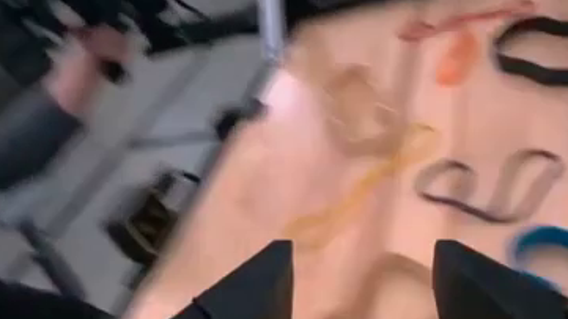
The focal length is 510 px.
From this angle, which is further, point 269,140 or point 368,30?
point 368,30

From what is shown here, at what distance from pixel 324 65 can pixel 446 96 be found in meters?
0.183

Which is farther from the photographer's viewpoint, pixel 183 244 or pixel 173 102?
pixel 173 102

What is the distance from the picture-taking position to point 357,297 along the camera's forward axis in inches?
12.20

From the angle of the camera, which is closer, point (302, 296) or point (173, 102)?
point (302, 296)

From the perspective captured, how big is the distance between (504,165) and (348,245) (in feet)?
0.405

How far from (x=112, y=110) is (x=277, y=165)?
312.6cm

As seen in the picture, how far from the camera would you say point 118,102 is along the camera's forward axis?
3.429 m

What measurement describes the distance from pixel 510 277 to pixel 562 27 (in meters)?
0.451

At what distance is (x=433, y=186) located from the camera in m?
0.362

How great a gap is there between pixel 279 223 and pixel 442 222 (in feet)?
0.412

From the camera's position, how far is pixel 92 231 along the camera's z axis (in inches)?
88.73

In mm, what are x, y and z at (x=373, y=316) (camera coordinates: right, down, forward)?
(53, 92, 294)

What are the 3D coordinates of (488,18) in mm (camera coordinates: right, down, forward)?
(217, -150, 532)

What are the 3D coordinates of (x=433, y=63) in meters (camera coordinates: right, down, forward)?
(0.149, -0.095, 0.502)

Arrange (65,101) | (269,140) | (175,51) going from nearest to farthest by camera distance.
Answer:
(269,140) → (65,101) → (175,51)

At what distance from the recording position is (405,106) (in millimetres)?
459

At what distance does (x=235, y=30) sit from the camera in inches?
31.25

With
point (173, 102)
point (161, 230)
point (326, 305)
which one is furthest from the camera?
point (173, 102)

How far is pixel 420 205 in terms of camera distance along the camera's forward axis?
1.156ft

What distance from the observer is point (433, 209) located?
0.343 metres

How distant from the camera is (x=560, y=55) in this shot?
428 millimetres

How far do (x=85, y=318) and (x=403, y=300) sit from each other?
1.974ft
